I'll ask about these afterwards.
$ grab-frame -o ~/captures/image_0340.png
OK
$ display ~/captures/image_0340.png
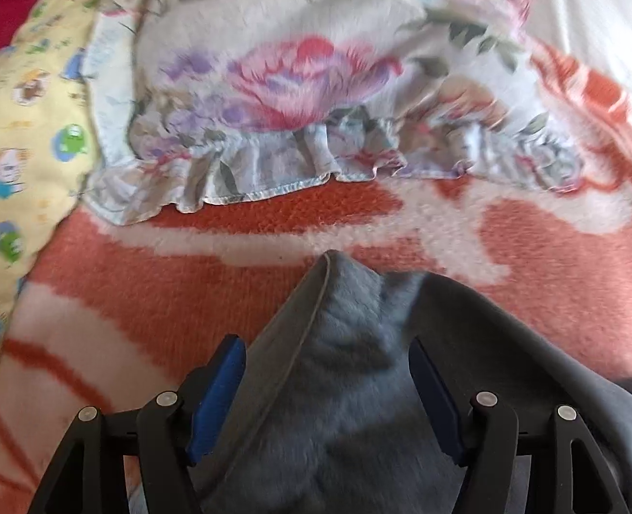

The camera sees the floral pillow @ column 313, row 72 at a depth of 166 mm.
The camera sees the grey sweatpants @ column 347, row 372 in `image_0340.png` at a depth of 131 mm.
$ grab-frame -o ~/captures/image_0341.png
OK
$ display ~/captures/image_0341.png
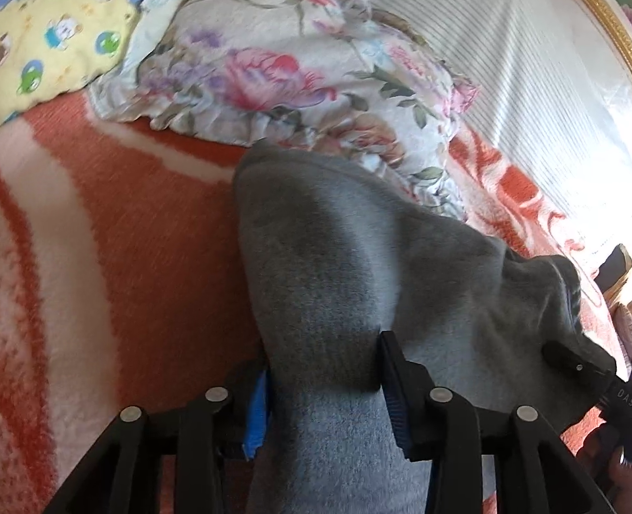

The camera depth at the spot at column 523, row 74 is 339 mm.
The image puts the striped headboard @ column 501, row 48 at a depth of 314 mm.
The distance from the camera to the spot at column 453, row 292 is 167 mm.
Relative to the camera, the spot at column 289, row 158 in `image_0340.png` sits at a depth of 189 mm.
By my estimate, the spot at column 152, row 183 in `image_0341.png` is 187 mm from the camera.
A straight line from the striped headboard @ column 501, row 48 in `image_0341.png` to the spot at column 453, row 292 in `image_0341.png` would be 434 mm long.
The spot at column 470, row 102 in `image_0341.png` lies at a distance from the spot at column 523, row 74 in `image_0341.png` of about 120 mm.
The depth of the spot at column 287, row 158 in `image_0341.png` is 175 mm.
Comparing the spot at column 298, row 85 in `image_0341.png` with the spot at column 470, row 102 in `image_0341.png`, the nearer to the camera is the spot at column 298, row 85 in `image_0341.png`.
